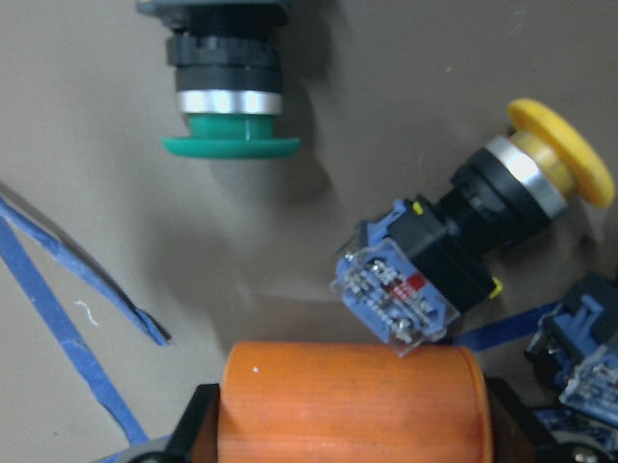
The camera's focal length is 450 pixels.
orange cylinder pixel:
column 352, row 396
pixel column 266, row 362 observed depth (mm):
136
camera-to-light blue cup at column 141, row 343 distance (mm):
not in this picture
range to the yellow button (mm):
124
